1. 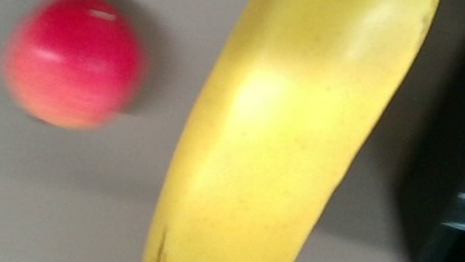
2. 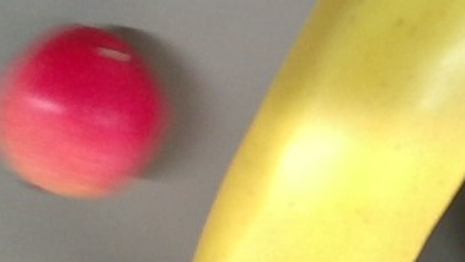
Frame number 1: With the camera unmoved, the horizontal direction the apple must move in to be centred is right.
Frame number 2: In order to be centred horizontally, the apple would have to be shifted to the right.
